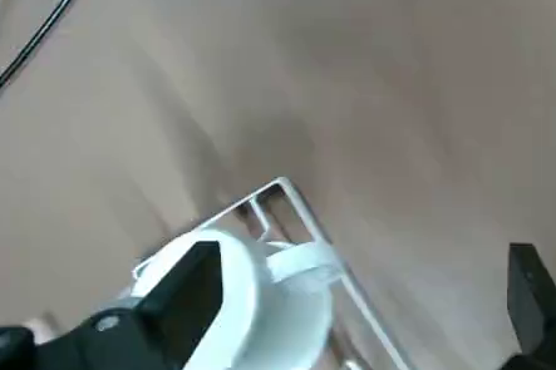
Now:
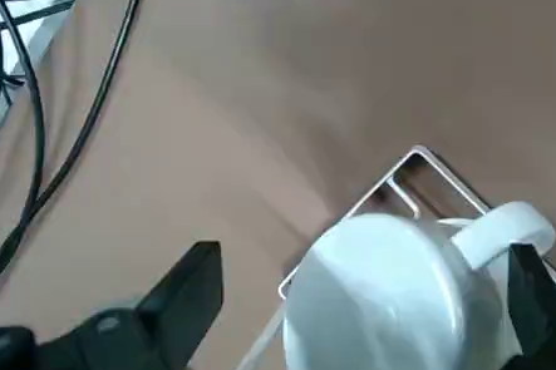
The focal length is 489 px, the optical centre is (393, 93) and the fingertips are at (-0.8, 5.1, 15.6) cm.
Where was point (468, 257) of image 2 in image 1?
[274, 272]
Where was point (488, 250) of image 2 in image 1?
[293, 270]
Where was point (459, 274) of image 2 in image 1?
[264, 284]
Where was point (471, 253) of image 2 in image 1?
[275, 271]
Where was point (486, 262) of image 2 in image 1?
[286, 278]
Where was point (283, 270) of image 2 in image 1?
[142, 255]
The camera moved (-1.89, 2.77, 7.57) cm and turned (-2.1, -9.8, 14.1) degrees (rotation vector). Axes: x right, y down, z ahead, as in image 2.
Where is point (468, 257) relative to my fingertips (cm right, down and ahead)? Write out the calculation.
In image 1: (274, 272)
Lens distortion: small
Corrected for the turn = (274, 272) rotated by (2.1, 9.8, -14.1) degrees = (403, 262)
Shift in x = 403 - 468 = -65 px
Pixels from centre = 403 - 393 = 10 px
Depth = (focal length * move right - pixels from centre * move ahead) / shift = (489 * (-1.89) - 10 * 7.57) / (-65) = (-924.21 - 75.7) / (-65) = -999.91 / (-65) = 15.4 cm
Right of the camera = (x - centre x) * depth / focal length = (468 - 393) * 15.4 / 489 = 2.4 cm
Down from the camera = (y - centre y) * depth / focal length = (257 - 93) * 15.4 / 489 = 5.2 cm
Offset = (right, down, depth) - fingertips = (2.4, 5.2, 15.4) - (-0.8, 5.1, 15.6) = (3.2, 0.1, -0.2) cm
Is that point where the fingertips would close? maybe
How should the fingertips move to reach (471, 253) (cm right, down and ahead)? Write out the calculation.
In image 1: (275, 271)
Lens distortion: small
Corrected for the turn = (275, 271) rotated by (2.1, 9.8, -14.1) degrees = (404, 261)
Shift in x = 404 - 471 = -67 px
Pixels from centre = 404 - 393 = 11 px
Depth = (focal length * move right - pixels from centre * move ahead) / shift = (489 * (-1.89) - 11 * 7.57) / (-67) = (-924.21 - 83.27) / (-67) = -1007.48 / (-67) = 15.0 cm
Right of the camera = (x - centre x) * depth / focal length = (471 - 393) * 15.0 / 489 = 2.4 cm
Down from the camera = (y - centre y) * depth / focal length = (253 - 93) * 15.0 / 489 = 4.9 cm
Offset = (right, down, depth) - fingertips = (2.4, 4.9, 15.0) - (-0.8, 5.1, 15.6) = (3.2, -0.2, -0.6) cm
Is that point where the fingertips would close? maybe
